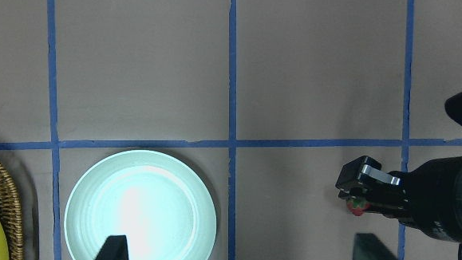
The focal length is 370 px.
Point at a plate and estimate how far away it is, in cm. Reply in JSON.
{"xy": [141, 195], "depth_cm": 50.1}
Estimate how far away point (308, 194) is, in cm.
51.6
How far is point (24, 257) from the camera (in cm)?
50.9
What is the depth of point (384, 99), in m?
0.51
